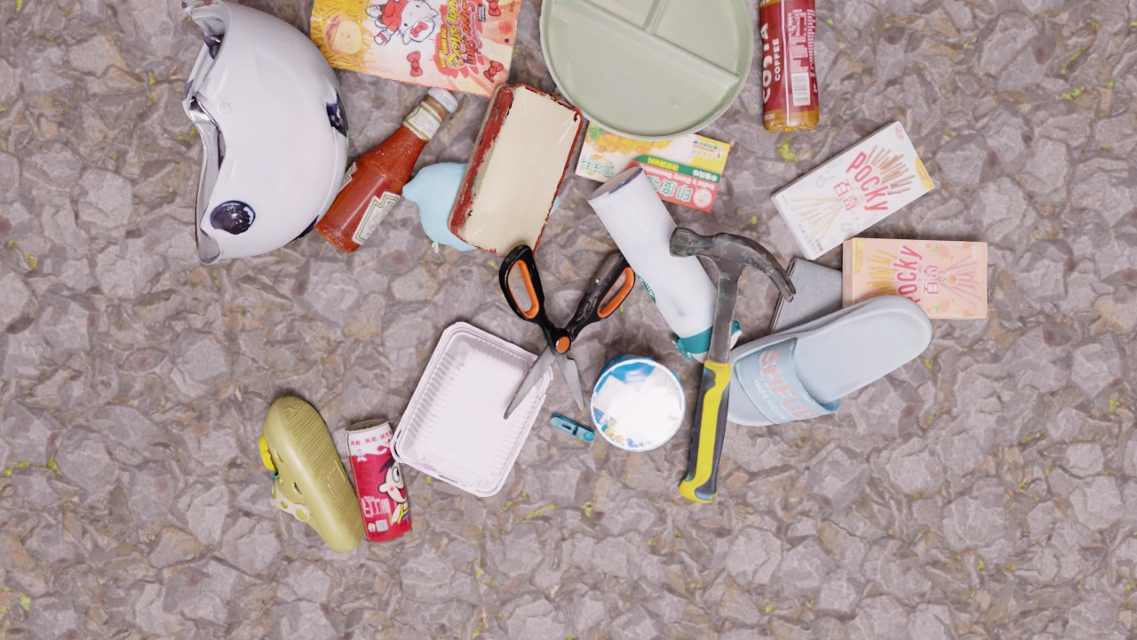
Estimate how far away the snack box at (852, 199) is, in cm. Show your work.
Opposite edges: (788, 229), (917, 152)
Actual span ~ 16.6 cm
Span in the image = sqrt((917 - 788)**2 + (229 - 152)**2) = 150 px
Focal length ~ 820 px
Distance = focal length * actual span / span in the image = 820 * 16.6 / 150 = 90.7 cm
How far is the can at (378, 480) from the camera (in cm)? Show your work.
Opposite edges: (365, 420), (393, 539)
Actual span ~ 14.0 cm
Span in the image = sqrt((393 - 365)**2 + (539 - 420)**2) = 122 px
Distance = focal length * actual span / span in the image = 820 * 14.0 / 122 = 94.1 cm
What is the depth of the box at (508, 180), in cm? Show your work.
Opposite edges: (544, 92), (486, 250)
Actual span ~ 17.2 cm
Span in the image = sqrt((544 - 486)**2 + (250 - 92)**2) = 168 px
Distance = focal length * actual span / span in the image = 820 * 17.2 / 168 = 84.0 cm
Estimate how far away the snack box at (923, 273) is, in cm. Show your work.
Opposite edges: (842, 276), (987, 281)
Actual span ~ 15.8 cm
Span in the image = sqrt((987 - 842)**2 + (281 - 276)**2) = 145 px
Distance = focal length * actual span / span in the image = 820 * 15.8 / 145 = 89.4 cm
